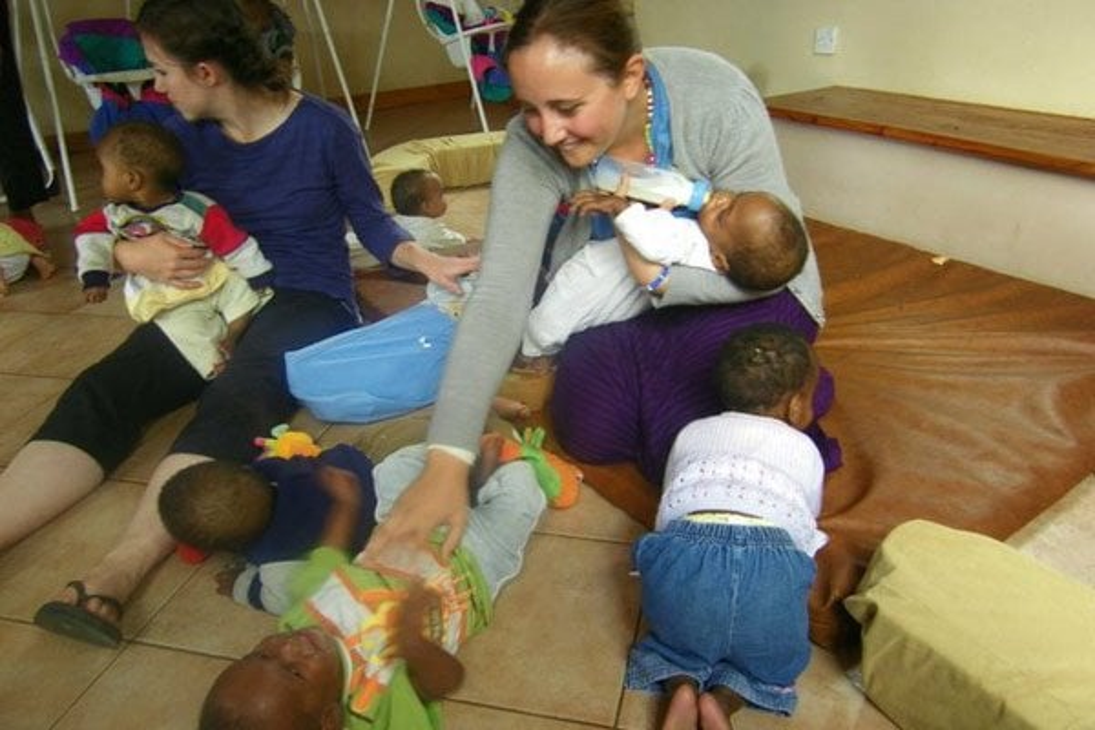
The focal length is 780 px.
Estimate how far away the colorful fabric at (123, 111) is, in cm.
203.9
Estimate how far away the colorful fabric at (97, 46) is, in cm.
317.0
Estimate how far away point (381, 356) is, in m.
1.73
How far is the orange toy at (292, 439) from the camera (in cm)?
150.8
